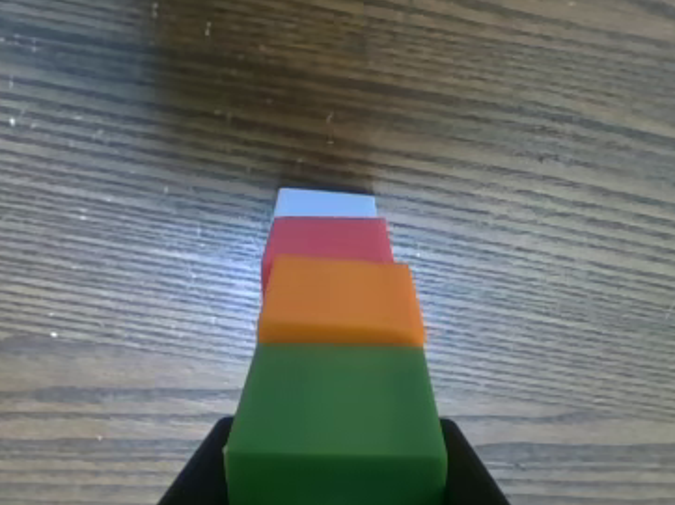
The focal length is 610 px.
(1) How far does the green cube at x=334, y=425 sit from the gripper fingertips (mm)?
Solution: 18mm
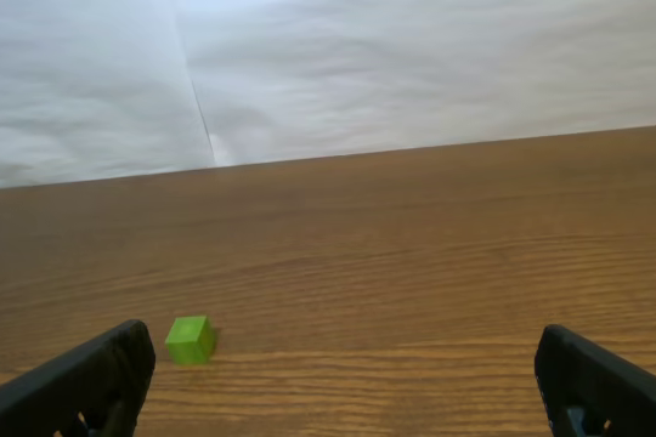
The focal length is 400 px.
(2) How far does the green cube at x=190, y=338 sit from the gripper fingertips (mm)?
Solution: 255mm
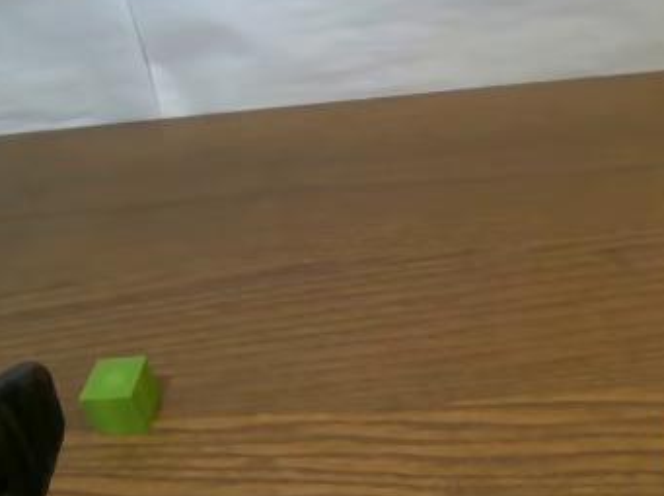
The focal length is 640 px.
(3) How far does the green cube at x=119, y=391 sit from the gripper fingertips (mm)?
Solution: 255mm
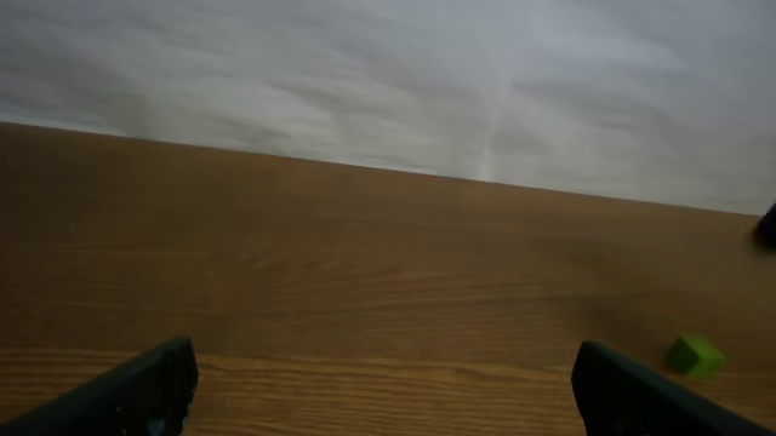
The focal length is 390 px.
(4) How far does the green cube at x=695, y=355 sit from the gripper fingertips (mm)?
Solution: 391mm
